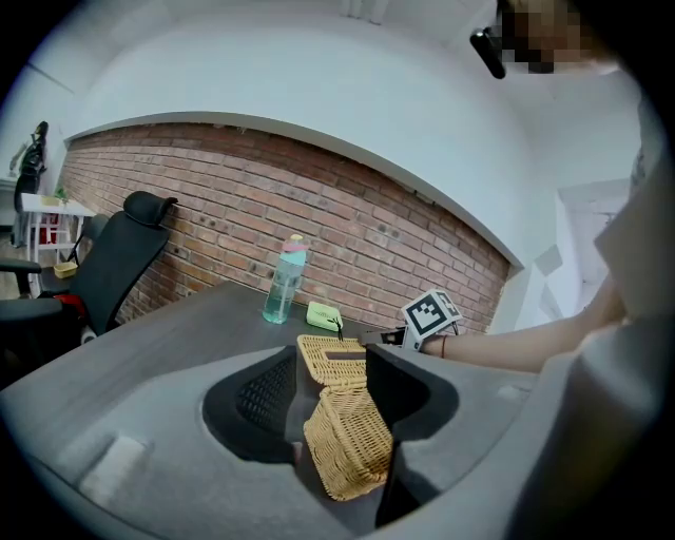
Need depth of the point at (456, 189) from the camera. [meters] 0.581 m.
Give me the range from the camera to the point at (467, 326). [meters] Looks like 0.847 m.
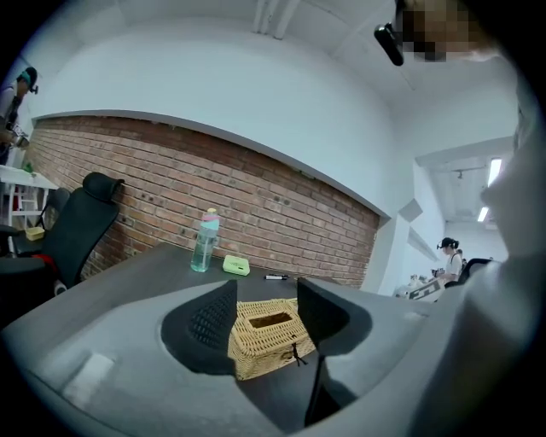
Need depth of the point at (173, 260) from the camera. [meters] 0.478 m.
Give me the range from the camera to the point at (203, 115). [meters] Looks like 0.532 m.
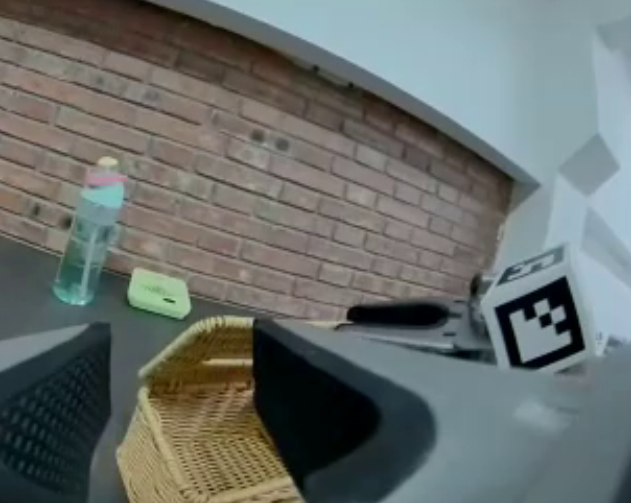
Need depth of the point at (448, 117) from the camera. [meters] 0.909 m.
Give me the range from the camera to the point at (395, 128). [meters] Looks like 0.981 m.
